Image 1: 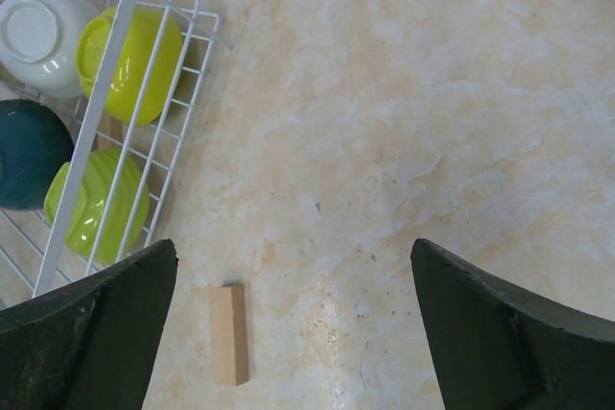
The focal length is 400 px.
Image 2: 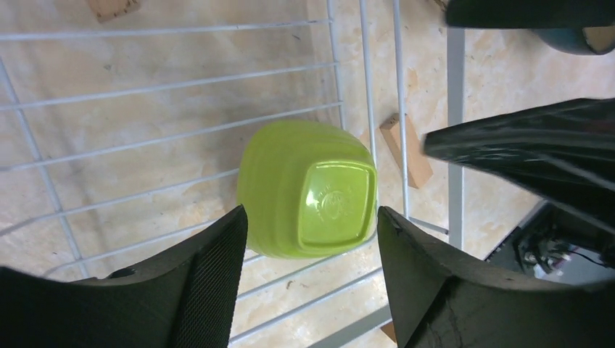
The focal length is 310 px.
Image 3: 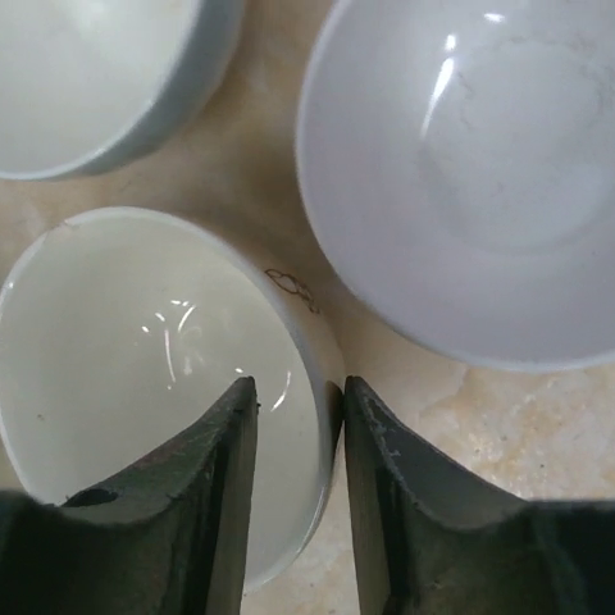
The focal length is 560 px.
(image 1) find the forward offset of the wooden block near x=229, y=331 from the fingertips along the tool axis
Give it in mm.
36mm or so.
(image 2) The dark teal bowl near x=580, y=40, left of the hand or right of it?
Pretty sure it's right.
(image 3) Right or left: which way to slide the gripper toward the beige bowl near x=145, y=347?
Easy: left.
